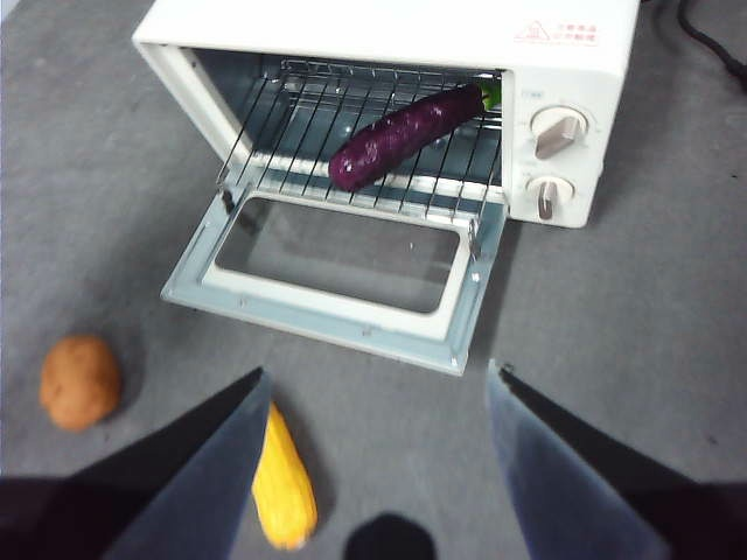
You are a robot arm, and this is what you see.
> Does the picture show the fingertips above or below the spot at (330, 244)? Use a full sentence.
The fingertips appear below the spot at (330, 244) in the picture.
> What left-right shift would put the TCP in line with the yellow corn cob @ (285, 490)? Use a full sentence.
Seen from the wrist camera, the yellow corn cob @ (285, 490) is offset from the fingertips by 7.3cm left.
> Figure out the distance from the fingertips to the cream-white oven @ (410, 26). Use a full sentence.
From the end effector fingertips to the cream-white oven @ (410, 26) it is 29.1cm.
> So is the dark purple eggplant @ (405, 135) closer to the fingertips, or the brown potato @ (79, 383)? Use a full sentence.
Among the dark purple eggplant @ (405, 135) and the brown potato @ (79, 383), the end effector's fingertips are closer to the dark purple eggplant.
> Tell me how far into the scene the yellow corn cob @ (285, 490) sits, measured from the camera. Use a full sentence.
From the lens, the yellow corn cob @ (285, 490) is about 39.8cm away.
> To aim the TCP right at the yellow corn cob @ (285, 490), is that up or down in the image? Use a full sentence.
For the jaws to point directly at the yellow corn cob @ (285, 490), the camera frame direction is down.
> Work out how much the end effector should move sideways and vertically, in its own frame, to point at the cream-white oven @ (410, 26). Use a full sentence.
To center the cream-white oven @ (410, 26) on the tool axis, the gripper moves 1.9cm right and 10.2cm up.
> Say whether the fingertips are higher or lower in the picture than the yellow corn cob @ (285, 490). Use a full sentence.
The fingertips are higher in the picture.
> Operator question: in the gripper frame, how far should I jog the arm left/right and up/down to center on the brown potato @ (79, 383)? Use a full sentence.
To line the gripper up with the brown potato @ (79, 383) in its own frame, it should move 26.2cm left and 17.8cm down.
